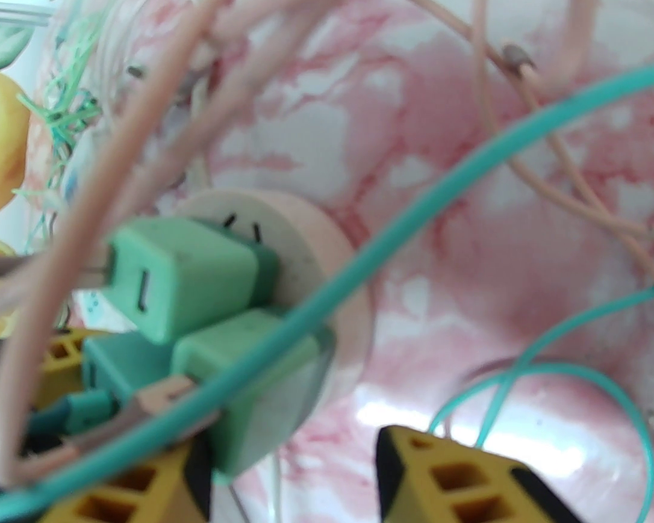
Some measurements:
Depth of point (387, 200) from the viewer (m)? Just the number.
0.139

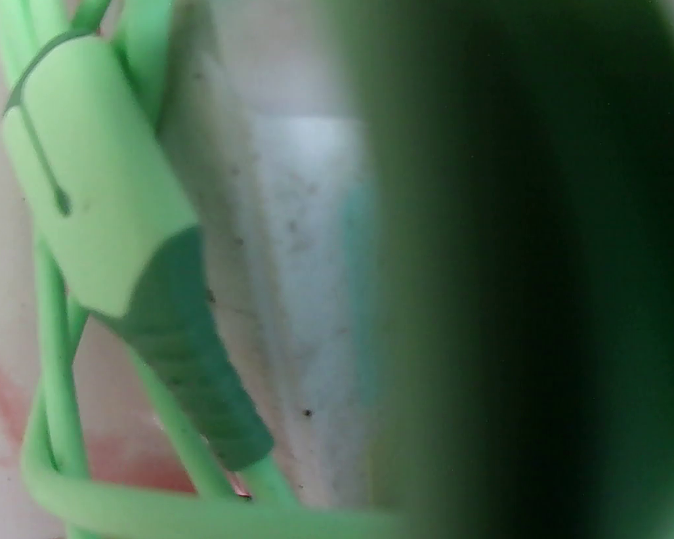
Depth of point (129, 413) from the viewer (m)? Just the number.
0.067

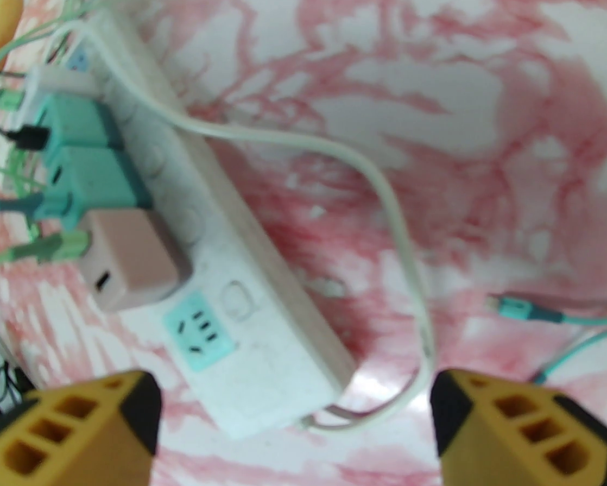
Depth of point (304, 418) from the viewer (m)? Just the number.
0.179

